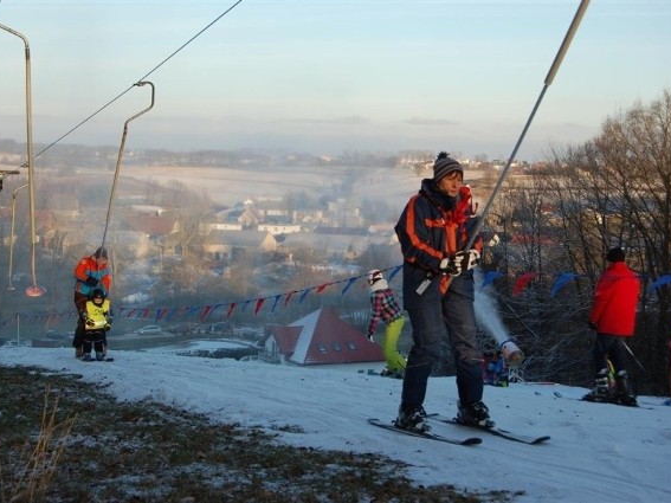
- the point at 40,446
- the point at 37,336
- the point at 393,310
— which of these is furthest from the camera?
the point at 37,336

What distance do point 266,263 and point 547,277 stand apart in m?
20.0

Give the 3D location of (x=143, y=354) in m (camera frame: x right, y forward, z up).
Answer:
(-3.60, 18.64, -1.93)

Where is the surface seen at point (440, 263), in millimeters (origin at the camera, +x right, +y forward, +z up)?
(771, 7295, -87)

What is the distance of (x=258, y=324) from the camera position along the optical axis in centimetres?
5030

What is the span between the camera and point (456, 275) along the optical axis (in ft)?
24.3

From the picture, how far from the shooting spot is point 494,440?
7.19 metres

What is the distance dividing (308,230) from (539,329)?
70.4ft

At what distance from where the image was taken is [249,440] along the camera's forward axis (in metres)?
7.29

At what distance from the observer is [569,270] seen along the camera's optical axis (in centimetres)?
4746

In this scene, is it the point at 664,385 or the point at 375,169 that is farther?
the point at 375,169

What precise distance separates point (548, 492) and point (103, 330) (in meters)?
12.3

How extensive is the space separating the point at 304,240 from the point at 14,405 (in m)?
53.2

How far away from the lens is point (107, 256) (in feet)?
55.7

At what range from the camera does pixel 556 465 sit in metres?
6.31

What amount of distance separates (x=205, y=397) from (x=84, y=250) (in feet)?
208

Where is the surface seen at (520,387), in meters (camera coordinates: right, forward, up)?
(2.46, 13.31, -1.81)

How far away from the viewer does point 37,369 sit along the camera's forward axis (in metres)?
14.1

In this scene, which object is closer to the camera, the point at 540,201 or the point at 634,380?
the point at 634,380

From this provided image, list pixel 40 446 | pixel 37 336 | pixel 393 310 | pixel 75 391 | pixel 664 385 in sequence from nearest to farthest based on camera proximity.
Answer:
pixel 40 446 < pixel 75 391 < pixel 393 310 < pixel 664 385 < pixel 37 336

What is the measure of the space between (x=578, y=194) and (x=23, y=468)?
43895 millimetres

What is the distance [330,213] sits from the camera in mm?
66501

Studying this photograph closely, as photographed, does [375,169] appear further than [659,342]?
Yes
